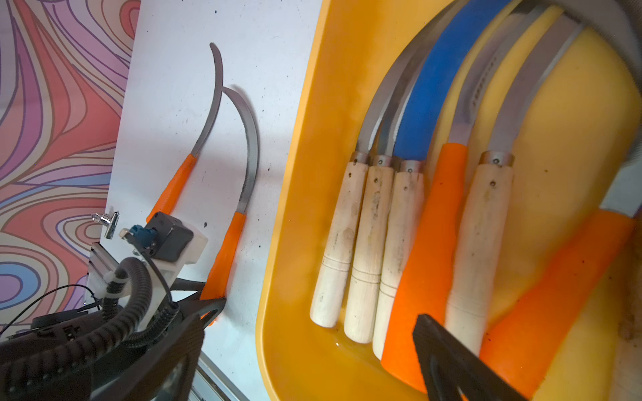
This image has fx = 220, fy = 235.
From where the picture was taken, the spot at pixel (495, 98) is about 15.6 cm away.
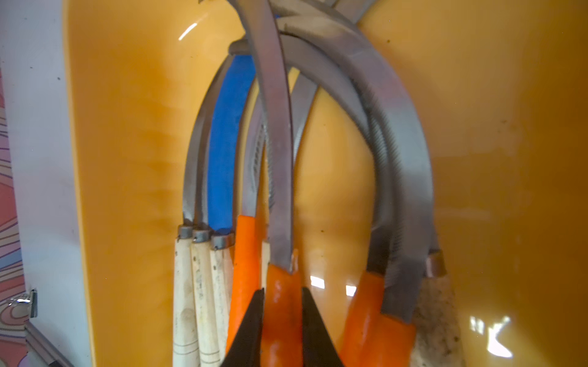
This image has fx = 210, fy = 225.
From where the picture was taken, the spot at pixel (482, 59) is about 8.9 cm away.
